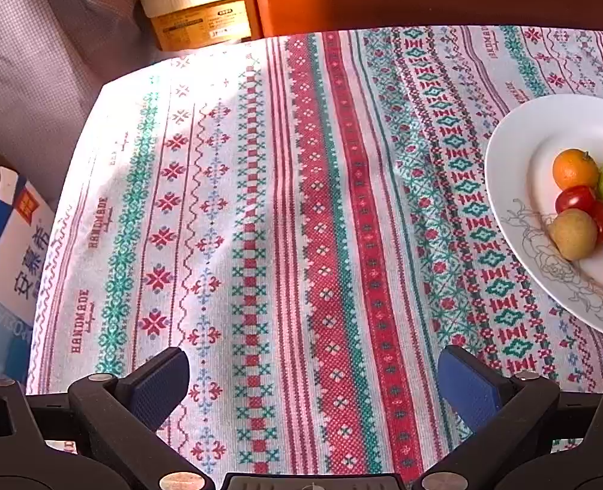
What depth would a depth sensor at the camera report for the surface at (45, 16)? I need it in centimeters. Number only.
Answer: 36.2
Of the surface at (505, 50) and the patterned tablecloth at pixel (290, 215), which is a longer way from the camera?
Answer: surface at (505, 50)
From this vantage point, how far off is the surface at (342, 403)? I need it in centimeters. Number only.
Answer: 20.2
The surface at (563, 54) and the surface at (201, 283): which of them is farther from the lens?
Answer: surface at (563, 54)
